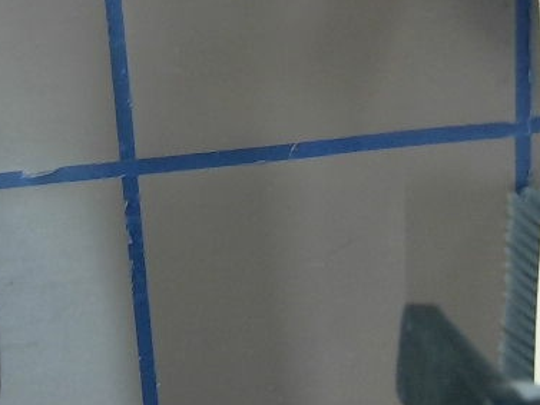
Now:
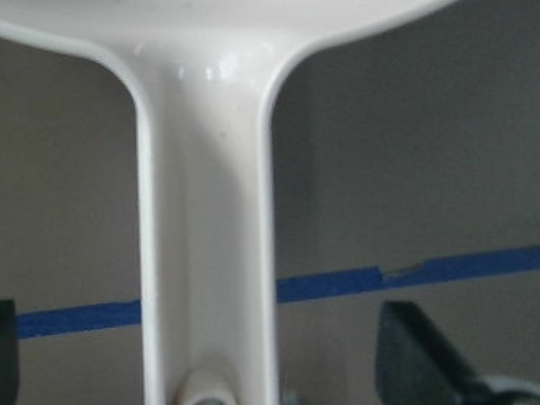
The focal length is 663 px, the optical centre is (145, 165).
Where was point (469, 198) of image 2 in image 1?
out of view
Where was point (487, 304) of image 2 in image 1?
out of view
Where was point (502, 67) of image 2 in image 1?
out of view
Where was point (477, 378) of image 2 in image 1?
on the gripper
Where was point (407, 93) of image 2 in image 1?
out of view
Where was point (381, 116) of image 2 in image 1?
out of view
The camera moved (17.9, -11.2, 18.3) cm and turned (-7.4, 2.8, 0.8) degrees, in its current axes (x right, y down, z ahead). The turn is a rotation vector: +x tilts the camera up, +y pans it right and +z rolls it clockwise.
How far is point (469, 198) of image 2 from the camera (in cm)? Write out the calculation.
In image 1: out of view, so can't triangulate
Depth by eye: about 23.7 cm
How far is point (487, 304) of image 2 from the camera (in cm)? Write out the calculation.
In image 1: out of view, so can't triangulate
Depth by eye: about 24.5 cm
